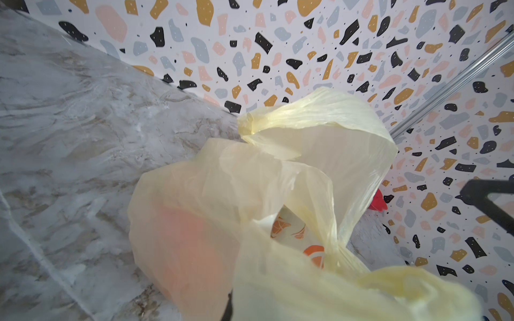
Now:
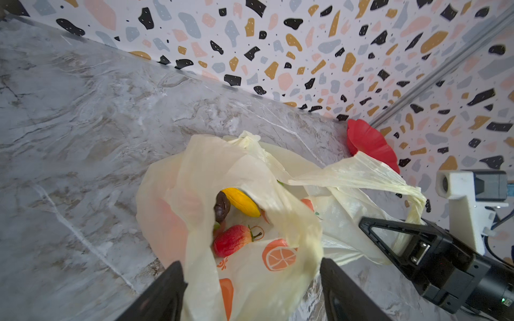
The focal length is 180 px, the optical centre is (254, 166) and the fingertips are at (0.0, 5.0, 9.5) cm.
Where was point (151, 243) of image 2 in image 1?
[144, 267]
